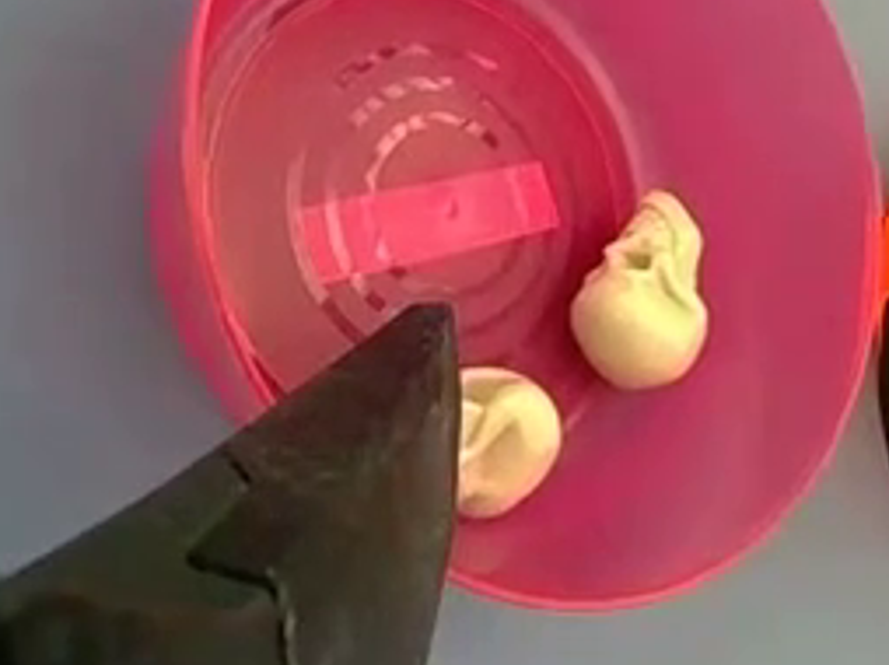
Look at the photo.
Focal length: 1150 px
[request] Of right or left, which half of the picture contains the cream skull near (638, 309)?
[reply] right
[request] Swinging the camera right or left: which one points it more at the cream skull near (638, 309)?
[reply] right
